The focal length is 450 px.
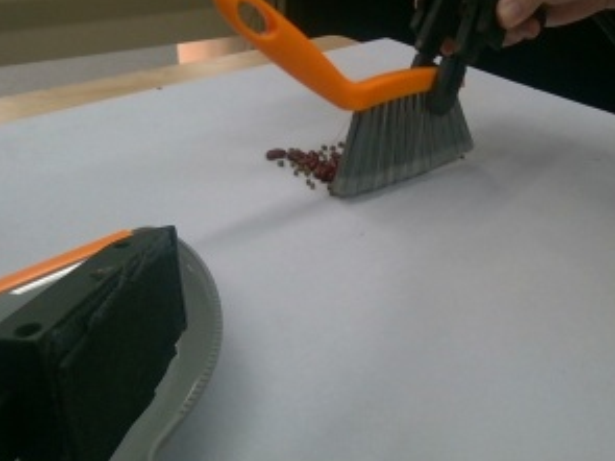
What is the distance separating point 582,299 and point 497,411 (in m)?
0.110

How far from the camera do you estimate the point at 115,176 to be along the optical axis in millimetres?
331

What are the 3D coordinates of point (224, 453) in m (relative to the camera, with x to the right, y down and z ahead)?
(-0.032, 0.086, 0.178)

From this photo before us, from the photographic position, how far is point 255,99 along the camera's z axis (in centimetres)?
46.4

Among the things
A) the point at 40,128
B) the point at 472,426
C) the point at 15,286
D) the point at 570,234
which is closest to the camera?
the point at 472,426

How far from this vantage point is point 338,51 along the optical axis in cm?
62.8

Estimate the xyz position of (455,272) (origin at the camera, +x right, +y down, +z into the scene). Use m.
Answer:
(0.092, 0.026, 0.271)

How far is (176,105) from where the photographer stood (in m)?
0.438

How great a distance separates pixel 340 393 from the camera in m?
0.200

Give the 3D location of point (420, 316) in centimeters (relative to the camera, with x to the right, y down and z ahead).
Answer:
(6.1, 4.6, 24.0)

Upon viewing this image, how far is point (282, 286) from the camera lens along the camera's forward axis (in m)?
0.252

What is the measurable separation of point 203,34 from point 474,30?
62.10 inches

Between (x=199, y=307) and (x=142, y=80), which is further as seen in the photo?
(x=142, y=80)

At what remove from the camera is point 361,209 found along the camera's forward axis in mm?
319

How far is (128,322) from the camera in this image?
72mm

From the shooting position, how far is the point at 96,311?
0.066m

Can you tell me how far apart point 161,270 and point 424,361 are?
0.548 ft

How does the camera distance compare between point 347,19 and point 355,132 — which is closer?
point 355,132

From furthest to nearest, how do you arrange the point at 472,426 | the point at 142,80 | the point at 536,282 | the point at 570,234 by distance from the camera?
1. the point at 142,80
2. the point at 570,234
3. the point at 536,282
4. the point at 472,426

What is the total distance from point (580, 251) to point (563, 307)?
0.068 m

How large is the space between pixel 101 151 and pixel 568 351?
0.344 metres

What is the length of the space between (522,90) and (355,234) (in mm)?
421
